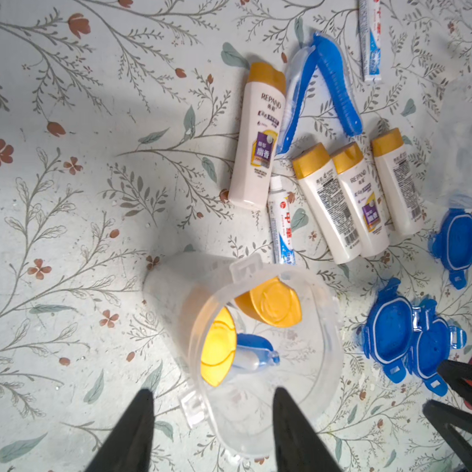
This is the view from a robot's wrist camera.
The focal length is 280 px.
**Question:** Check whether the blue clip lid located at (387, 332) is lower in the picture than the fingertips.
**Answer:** No.

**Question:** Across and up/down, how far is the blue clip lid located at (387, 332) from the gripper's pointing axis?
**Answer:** In the tool frame, pointing the fingers straight at the blue clip lid located at (387, 332) calls for a shift of 23.3 cm to the right and 17.5 cm down.

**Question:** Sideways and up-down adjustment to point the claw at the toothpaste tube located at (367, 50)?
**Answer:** It needs 17.8 cm to the right and 12.5 cm up.

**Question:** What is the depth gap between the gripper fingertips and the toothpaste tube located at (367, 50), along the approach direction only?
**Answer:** Approx. 30.8 cm.

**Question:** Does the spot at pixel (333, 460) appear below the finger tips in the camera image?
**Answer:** Yes.

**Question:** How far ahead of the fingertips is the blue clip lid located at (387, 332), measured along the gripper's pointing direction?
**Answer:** About 21.5 cm, forward only.

